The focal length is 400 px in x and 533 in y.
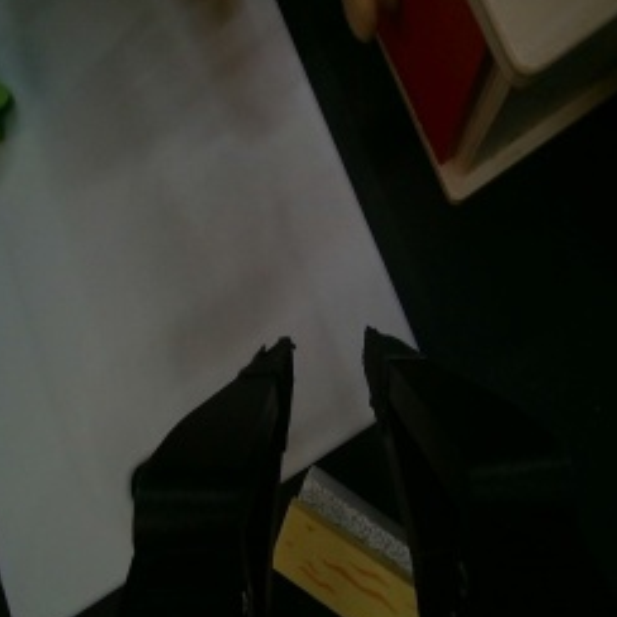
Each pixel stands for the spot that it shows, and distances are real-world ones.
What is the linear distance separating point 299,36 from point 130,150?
0.121 metres

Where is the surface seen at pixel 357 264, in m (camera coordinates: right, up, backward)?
(0.028, 0.019, -0.222)

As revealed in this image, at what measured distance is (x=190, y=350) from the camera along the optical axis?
23.6 centimetres

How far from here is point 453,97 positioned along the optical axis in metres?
0.165

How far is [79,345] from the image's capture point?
0.249m

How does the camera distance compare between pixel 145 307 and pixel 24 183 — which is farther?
pixel 24 183

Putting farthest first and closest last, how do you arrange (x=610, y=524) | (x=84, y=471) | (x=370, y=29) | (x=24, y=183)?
(x=24, y=183)
(x=84, y=471)
(x=610, y=524)
(x=370, y=29)

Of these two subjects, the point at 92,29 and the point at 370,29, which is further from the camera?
the point at 92,29

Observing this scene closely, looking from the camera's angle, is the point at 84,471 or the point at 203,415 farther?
the point at 84,471

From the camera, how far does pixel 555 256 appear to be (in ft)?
0.695

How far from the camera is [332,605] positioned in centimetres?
19.0

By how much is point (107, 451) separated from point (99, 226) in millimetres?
106

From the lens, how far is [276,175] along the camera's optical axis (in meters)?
0.235

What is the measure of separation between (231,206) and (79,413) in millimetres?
135

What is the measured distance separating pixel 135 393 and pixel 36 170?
136 millimetres

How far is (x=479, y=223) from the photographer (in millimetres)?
219

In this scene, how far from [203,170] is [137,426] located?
0.403ft

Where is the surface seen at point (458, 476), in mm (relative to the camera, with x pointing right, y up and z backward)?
(29, -24, -76)

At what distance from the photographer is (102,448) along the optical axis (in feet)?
0.788

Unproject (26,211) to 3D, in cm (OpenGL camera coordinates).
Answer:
(-19.0, 4.9, -26.4)

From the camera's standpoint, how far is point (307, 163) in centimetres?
23.2

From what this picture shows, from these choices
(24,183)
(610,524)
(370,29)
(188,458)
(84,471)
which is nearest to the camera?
(188,458)

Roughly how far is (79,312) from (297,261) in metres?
0.143
